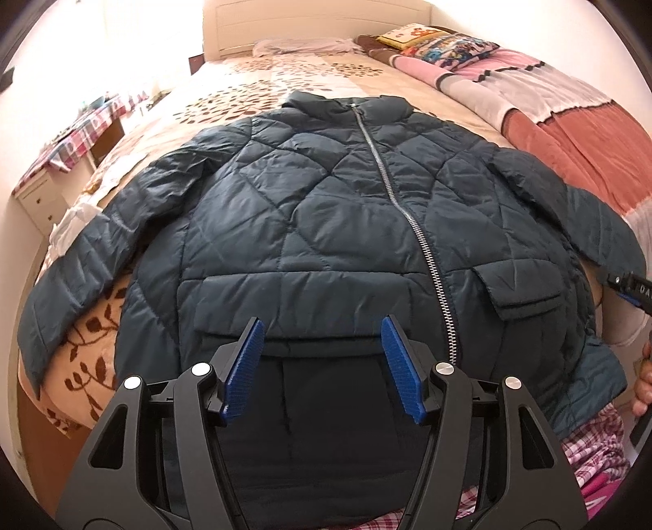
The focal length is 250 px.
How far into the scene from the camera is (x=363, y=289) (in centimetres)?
16.3

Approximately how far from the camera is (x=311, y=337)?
0.148 metres

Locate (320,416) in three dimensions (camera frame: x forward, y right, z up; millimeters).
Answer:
(139, -1, -101)

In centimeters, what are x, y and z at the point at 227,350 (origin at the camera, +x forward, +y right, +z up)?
(8.8, -3.7, -3.5)

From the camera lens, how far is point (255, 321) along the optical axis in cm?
11.2

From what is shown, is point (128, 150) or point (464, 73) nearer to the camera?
point (128, 150)

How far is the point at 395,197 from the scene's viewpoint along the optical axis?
266 mm

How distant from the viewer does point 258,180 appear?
244 millimetres

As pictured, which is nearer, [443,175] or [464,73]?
[443,175]

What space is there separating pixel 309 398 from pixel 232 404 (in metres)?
0.089

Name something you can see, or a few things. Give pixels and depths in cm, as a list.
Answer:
- bed (310, 78): 64.4 cm
- dark quilted jacket (310, 228): 19.8 cm

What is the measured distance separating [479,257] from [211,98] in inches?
30.18

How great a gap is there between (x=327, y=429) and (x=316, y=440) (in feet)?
0.038

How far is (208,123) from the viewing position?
16.98 inches

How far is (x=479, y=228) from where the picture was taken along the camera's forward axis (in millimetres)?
208

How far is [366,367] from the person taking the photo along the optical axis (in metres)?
0.148

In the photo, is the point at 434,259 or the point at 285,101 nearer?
the point at 434,259

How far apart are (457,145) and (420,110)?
9.04 inches
